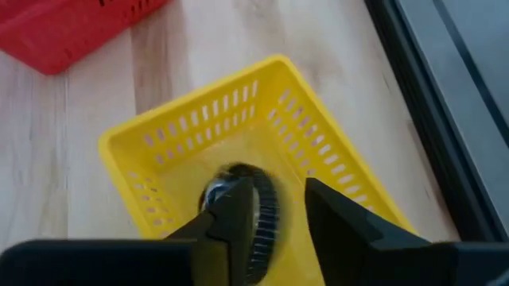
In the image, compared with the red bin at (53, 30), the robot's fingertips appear lower.
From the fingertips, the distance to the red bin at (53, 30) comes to 7 in.
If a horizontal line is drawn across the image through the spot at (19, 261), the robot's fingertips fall above it.
